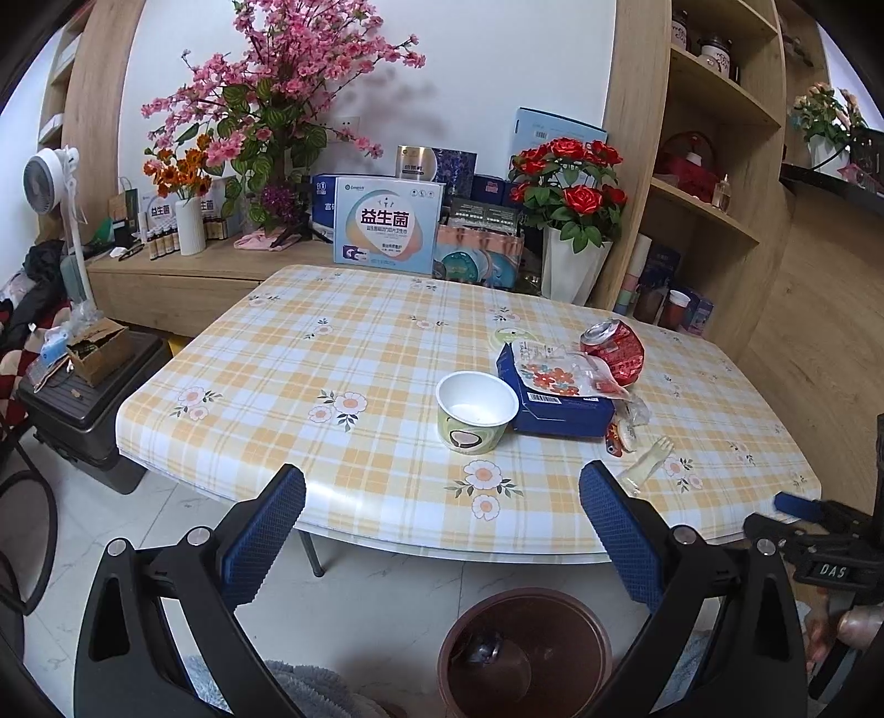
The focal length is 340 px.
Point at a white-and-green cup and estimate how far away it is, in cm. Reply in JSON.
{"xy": [476, 408], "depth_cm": 38.9}
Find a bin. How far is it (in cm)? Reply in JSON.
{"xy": [525, 651], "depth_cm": 50.0}
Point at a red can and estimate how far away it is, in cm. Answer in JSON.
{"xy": [616, 350], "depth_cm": 46.0}
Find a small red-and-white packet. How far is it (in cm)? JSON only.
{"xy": [621, 434], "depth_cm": 37.8}
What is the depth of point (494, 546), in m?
0.280
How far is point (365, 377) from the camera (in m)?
0.434
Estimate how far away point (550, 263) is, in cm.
76.7
